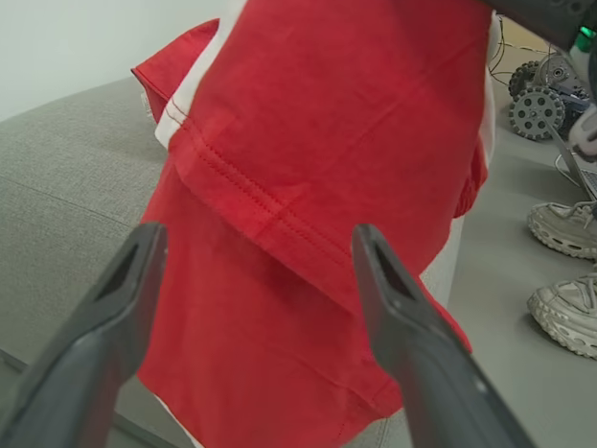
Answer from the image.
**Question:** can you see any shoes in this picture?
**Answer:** yes, on the right side

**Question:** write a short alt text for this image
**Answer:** a red piece of clothing with white trim hangs in front of a gripper, with a grey padded surface behind it.

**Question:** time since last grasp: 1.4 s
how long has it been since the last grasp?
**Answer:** it's been 1.4 s since the last grasp.

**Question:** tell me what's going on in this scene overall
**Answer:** a red garment with white trim hangs in front of the camera, with two dark gripper fingers in the foreground. behind it is a grey fabric-covered surface and a pale wall. off to the right there's a grey floor with a pair of light-coloured shoes and a machine with chunky wheels.

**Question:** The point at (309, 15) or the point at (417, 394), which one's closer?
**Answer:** The point at (417, 394).

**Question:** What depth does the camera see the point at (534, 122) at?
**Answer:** 164.9 cm.

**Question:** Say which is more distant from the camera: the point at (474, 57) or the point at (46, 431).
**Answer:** The point at (474, 57).

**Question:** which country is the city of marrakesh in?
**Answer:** morocco

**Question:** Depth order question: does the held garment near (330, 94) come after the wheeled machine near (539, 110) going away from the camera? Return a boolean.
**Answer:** False

